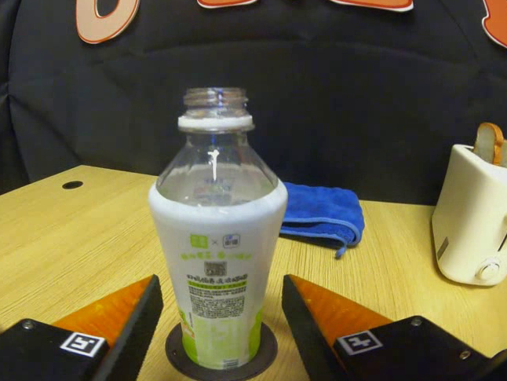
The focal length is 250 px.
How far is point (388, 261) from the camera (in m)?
0.24
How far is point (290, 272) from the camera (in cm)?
24.2
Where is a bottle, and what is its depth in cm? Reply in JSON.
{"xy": [218, 192], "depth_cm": 8.1}
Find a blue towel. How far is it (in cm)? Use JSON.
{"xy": [322, 207], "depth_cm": 31.2}
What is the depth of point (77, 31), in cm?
44.3
